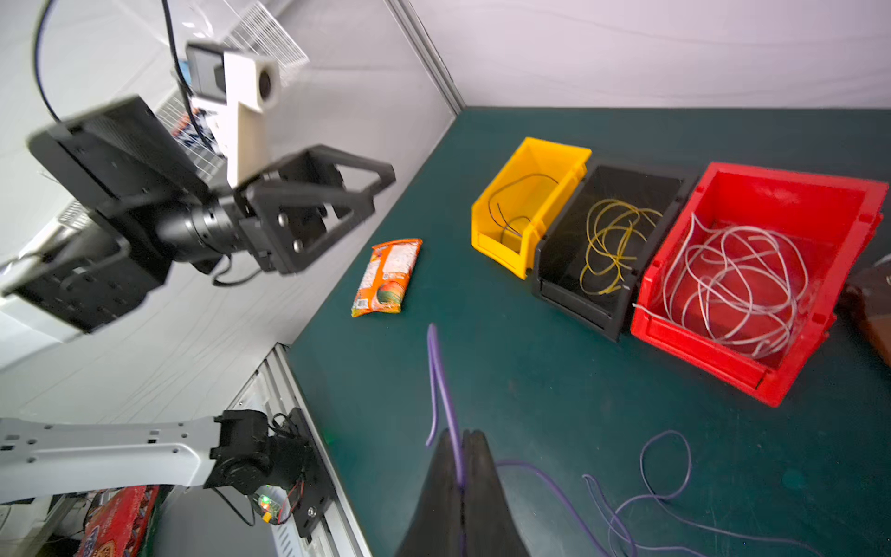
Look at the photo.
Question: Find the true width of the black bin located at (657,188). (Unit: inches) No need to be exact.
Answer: 5 inches

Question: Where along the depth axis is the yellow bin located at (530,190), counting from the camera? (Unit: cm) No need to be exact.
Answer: 52 centimeters

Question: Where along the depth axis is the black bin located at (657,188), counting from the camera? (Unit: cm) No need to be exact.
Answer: 38 centimeters

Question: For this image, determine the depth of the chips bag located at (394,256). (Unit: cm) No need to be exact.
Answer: 63 centimeters

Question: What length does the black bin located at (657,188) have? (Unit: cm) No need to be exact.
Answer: 19 centimeters

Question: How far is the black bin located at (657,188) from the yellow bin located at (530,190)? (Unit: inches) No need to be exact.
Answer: 7 inches

